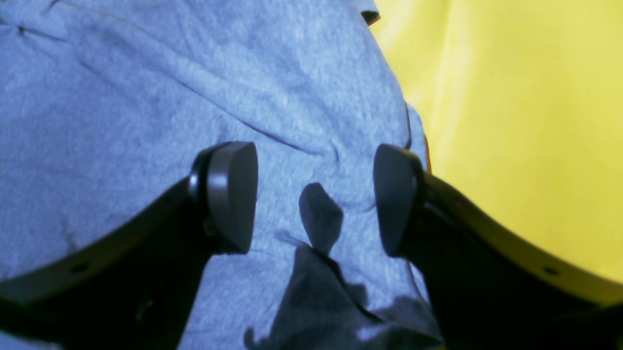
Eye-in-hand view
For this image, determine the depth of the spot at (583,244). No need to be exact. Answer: approximately 170 millimeters
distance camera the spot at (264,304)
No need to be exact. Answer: approximately 195 millimeters
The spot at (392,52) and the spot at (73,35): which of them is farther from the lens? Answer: the spot at (73,35)
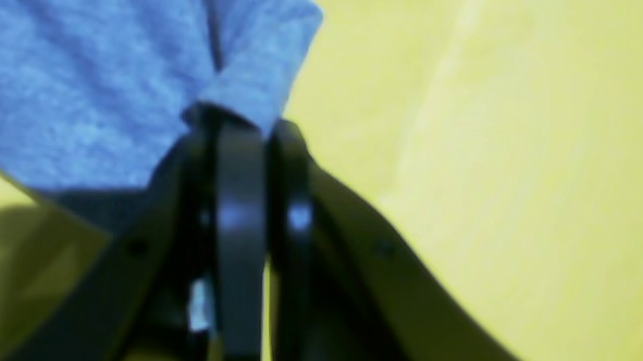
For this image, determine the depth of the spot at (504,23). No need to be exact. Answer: approximately 253 millimeters
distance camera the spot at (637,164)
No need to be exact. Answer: approximately 317 millimeters
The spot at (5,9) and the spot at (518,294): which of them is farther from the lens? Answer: the spot at (518,294)
